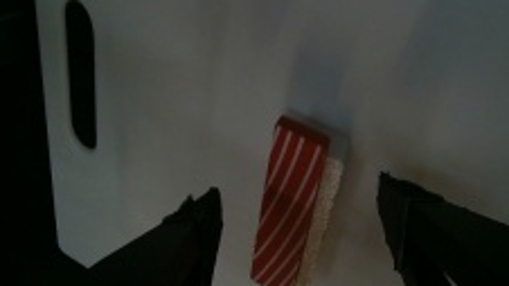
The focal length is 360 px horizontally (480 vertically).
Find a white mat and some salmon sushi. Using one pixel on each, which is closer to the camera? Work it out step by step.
White mat: pixel (442, 28), depth ≈ 16.7 cm
Salmon sushi: pixel (298, 203), depth ≈ 18.9 cm
Comparison: 16.7 < 18.9
Answer: white mat
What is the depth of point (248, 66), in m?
0.206
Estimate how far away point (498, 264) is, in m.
0.080
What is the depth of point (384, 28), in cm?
17.6
